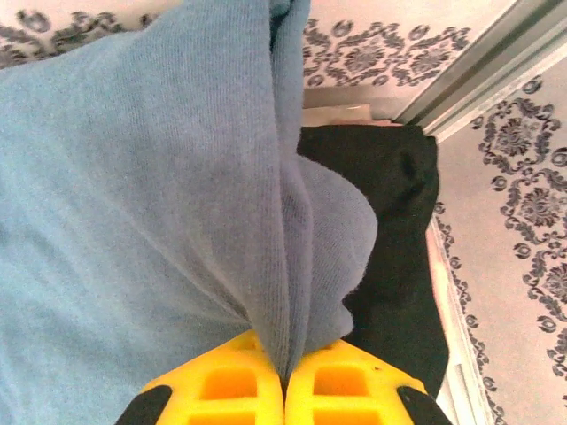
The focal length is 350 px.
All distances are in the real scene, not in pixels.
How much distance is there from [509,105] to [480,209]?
3.60 inches

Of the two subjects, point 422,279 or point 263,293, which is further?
point 422,279

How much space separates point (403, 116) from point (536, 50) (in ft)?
0.42

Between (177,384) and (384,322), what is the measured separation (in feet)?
0.60

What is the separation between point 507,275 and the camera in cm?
29.7

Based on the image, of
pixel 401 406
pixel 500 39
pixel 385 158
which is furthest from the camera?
pixel 500 39

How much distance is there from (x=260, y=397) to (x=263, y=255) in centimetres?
2.7

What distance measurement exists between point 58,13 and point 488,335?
403 millimetres

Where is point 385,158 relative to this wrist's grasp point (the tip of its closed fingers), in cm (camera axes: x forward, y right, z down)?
(12.7, 6.4, -7.2)

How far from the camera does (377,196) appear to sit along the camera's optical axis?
0.23m

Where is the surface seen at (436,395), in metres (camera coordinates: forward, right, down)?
(0.242, 0.107, 0.126)

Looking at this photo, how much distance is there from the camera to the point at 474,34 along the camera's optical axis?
0.26 metres

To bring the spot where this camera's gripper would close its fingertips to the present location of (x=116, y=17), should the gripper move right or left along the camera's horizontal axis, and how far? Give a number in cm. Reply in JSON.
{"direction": "left", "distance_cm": 9.2}

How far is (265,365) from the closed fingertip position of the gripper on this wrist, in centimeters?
2.3

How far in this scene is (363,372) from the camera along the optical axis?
6.9 centimetres

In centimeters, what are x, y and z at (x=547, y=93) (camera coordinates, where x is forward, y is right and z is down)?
(24.8, 19.0, -8.8)

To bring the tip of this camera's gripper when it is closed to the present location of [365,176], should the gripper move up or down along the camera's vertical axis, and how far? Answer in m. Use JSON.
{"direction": "up", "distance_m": 0.061}

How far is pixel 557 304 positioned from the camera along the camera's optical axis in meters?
0.26

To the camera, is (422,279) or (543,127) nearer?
(422,279)

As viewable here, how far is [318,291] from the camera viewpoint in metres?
0.08

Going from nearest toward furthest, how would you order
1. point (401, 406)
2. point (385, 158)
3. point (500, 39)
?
point (401, 406) → point (385, 158) → point (500, 39)

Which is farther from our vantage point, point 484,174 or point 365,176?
point 484,174

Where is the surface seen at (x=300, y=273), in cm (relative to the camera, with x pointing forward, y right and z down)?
(7.5, 0.4, 1.2)

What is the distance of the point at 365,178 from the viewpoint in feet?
0.73

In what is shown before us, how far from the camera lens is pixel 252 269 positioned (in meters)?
0.08

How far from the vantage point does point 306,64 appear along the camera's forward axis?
0.841ft

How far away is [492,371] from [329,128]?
0.28 m
